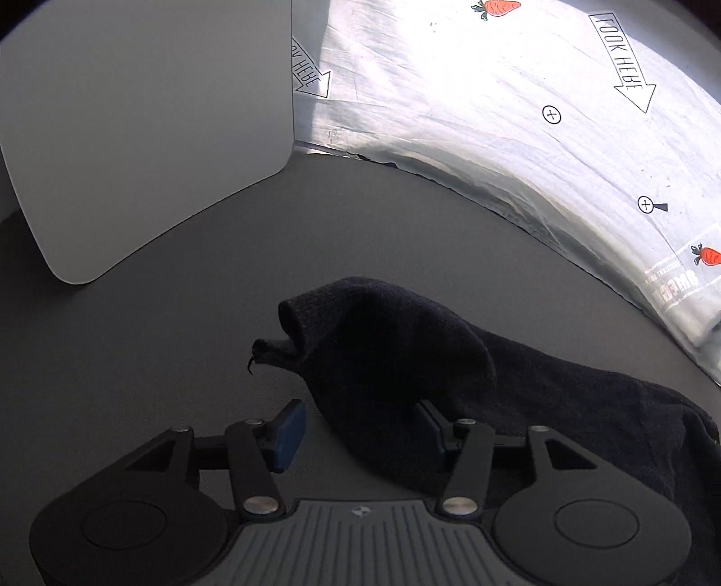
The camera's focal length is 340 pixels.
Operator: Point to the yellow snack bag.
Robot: I can't tell, because I don't see any yellow snack bag.
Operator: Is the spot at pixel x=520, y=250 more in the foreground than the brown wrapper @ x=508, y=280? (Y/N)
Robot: I can't answer that: there isn't a brown wrapper in the photo.
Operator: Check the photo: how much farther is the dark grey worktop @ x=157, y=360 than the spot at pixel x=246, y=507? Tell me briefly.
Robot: It's 0.182 m farther away.
